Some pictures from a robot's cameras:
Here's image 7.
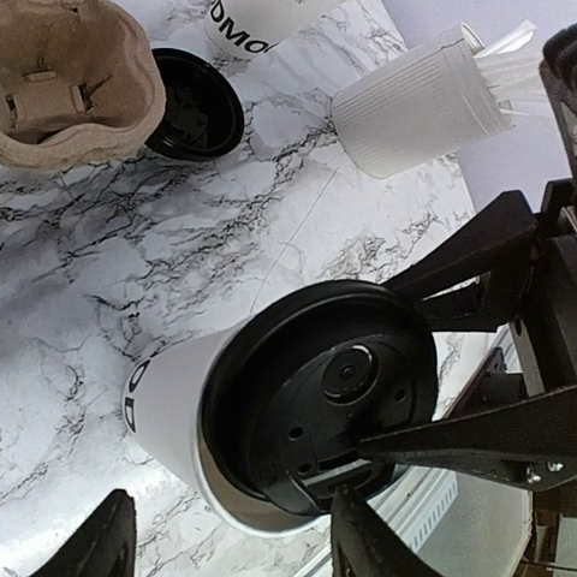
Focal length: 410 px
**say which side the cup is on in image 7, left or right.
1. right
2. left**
1.

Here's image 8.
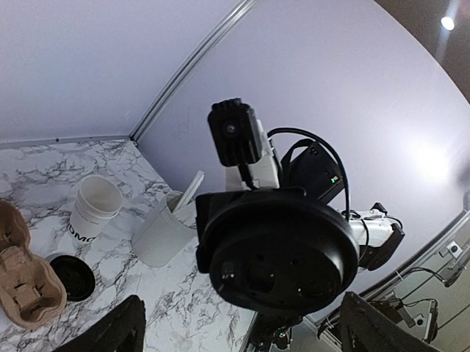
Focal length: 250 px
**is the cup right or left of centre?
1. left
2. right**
1.

